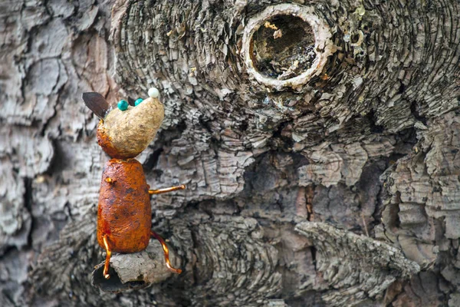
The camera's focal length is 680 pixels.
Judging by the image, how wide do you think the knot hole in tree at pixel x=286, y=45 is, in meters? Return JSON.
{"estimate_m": 0.036}

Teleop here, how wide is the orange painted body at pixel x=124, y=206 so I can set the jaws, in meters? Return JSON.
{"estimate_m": 0.021}

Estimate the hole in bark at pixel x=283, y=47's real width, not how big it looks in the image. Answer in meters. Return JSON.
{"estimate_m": 0.025}

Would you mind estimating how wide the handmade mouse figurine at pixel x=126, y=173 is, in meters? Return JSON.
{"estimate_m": 0.033}

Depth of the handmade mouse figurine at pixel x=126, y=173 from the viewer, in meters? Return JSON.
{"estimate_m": 0.273}

